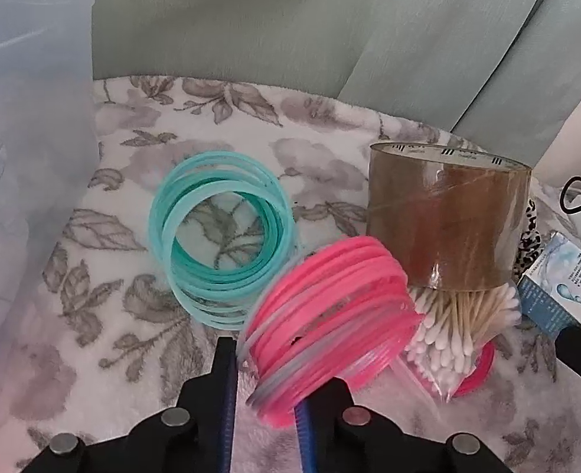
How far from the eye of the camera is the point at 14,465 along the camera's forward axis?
3.45 inches

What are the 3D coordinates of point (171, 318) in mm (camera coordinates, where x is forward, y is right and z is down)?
(147, -51, 35)

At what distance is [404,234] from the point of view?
15.4cm

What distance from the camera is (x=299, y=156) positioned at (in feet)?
0.78

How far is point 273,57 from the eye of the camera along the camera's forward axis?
255mm

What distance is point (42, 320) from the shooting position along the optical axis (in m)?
0.13

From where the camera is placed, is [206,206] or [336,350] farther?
[206,206]

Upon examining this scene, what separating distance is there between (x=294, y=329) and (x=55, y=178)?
0.14m

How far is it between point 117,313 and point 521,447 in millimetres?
208

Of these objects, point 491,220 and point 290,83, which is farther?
point 290,83

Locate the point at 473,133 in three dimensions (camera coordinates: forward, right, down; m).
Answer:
(0.292, 0.167, -0.094)

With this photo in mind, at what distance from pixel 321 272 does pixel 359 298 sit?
0.044ft

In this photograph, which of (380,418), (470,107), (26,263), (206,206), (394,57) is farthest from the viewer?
(470,107)

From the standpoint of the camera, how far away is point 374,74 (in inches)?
9.81

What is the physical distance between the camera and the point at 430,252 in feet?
0.49

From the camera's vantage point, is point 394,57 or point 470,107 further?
point 470,107

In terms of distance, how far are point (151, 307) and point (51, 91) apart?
0.345 ft

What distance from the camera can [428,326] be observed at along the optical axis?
14.3 centimetres

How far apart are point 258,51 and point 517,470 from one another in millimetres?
314

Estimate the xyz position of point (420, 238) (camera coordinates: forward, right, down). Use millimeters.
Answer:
(150, 56, 0)

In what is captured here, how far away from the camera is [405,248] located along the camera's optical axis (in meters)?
0.16

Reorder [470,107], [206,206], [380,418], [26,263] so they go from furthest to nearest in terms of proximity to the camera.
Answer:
[470,107] > [206,206] > [26,263] > [380,418]

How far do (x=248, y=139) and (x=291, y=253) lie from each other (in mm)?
107
